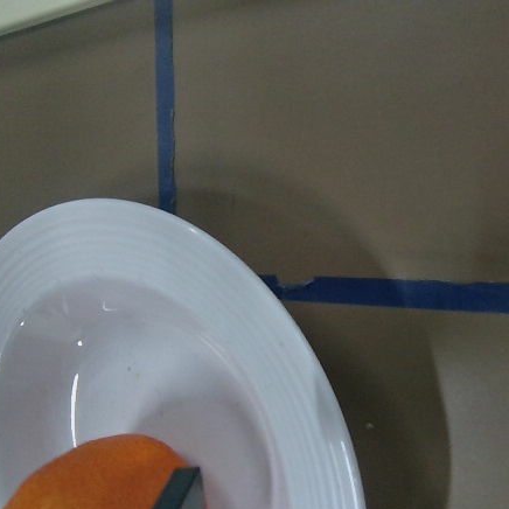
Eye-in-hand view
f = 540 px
Should the end effector go left or right so it's aligned with the orange? -> Left
How much up or down, in gripper terms, separates the jaws' aim from the orange? [metres] -> 0.013 m down
